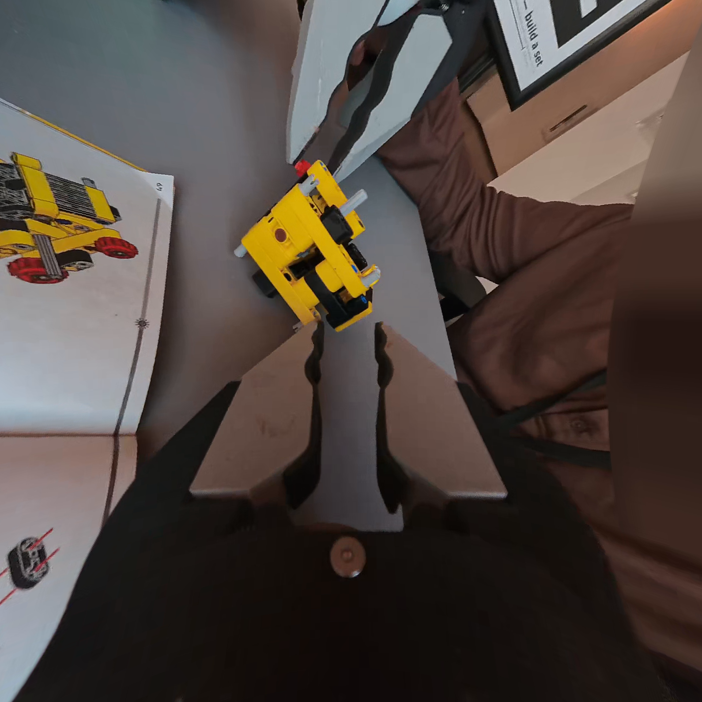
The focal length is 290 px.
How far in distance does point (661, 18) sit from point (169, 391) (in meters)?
5.022

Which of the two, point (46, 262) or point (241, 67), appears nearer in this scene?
point (46, 262)

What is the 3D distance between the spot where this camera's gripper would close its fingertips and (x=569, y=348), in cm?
27.7

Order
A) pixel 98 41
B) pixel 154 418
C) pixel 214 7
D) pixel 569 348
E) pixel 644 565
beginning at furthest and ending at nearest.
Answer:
pixel 569 348 > pixel 644 565 > pixel 214 7 > pixel 98 41 > pixel 154 418

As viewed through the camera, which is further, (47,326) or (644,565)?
(644,565)

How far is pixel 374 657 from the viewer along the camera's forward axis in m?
0.040

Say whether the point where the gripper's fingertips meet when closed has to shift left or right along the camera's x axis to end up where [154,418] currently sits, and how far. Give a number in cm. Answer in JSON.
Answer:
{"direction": "left", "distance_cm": 7.4}

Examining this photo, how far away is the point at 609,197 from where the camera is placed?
2.390m

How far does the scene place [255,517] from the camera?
0.065 m

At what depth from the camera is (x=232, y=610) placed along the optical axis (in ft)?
0.144

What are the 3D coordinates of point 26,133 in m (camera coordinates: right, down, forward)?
(-0.119, -0.080, 0.108)

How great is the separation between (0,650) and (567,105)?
528.0 cm

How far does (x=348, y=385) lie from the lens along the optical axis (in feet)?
0.623

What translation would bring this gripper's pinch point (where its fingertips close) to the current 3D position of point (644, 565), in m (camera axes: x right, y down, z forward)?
(0.233, 0.185, 0.081)

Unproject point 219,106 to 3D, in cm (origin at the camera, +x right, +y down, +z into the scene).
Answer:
(-8.2, -15.2, 18.3)

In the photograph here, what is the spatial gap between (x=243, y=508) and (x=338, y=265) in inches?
4.13

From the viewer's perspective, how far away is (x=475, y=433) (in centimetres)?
7.7

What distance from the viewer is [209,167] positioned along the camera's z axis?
0.164 m

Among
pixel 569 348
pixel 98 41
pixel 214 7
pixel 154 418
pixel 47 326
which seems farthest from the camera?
pixel 569 348

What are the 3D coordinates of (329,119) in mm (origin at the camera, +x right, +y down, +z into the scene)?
(-20, -218, 277)

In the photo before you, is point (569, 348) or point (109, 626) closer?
point (109, 626)

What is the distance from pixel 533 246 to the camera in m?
0.357

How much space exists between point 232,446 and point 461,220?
413mm

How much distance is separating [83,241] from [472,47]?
1052mm

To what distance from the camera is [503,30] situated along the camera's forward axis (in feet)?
1.692

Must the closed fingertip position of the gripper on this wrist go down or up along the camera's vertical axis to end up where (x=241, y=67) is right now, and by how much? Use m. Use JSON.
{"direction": "up", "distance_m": 0.187}

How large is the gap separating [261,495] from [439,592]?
38 millimetres
